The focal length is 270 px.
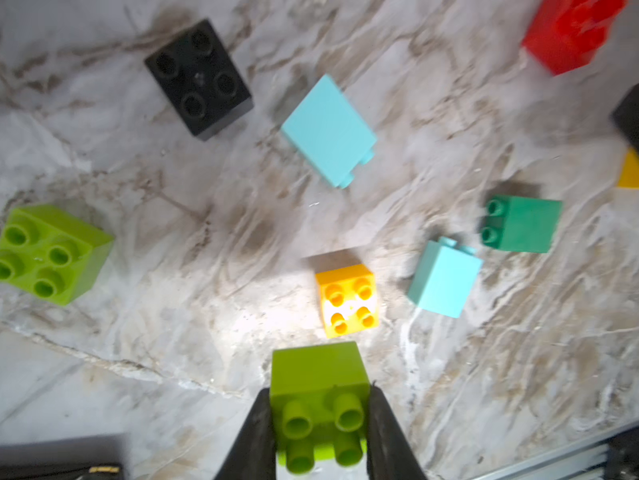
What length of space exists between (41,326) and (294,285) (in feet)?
0.447

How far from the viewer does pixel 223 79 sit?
116 mm

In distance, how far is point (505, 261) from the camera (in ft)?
0.618

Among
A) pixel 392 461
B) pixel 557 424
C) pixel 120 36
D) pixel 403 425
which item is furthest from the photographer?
pixel 557 424

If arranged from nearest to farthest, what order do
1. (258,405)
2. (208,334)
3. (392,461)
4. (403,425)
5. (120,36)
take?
(392,461)
(258,405)
(120,36)
(208,334)
(403,425)

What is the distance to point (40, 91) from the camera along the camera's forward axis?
12.3 cm

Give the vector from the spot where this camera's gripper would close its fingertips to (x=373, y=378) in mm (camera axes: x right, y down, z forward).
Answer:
(38, 39, 95)

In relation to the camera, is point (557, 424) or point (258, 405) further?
point (557, 424)

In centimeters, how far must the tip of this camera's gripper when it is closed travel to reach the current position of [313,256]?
8.2

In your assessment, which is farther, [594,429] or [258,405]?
[594,429]

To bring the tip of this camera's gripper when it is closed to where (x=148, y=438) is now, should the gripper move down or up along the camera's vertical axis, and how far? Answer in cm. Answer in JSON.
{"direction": "down", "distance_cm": 6.4}

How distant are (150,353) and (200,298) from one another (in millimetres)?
43

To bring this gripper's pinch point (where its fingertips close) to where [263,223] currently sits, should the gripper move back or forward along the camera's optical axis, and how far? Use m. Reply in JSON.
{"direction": "forward", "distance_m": 0.059}

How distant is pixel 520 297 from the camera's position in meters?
0.198

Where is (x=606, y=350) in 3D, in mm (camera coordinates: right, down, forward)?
(249, 89, 227)

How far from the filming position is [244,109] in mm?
132

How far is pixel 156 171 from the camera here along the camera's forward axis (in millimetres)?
138

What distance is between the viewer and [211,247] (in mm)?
150

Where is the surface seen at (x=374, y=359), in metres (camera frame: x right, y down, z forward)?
(0.038, 0.079, 0.186)

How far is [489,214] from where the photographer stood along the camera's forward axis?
0.171 m

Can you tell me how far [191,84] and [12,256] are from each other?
10.3 cm

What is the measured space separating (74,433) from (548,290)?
332 millimetres

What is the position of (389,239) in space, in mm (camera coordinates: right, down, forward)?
(44, 0, 169)

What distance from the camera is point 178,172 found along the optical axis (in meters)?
0.140

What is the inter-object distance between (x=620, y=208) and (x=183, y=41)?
296mm

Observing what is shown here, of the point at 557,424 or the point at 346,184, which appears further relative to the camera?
the point at 557,424

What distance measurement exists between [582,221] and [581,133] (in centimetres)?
5.8
